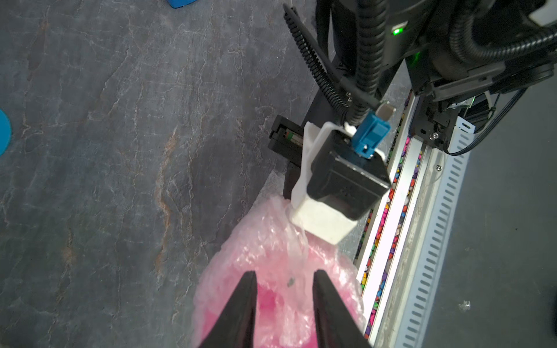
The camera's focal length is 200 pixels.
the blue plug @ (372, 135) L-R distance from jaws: 1.7 inches right
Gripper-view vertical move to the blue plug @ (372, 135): Up
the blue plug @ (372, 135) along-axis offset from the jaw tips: 1.0 inches
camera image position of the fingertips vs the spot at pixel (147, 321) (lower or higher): Higher
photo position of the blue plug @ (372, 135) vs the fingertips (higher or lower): Higher
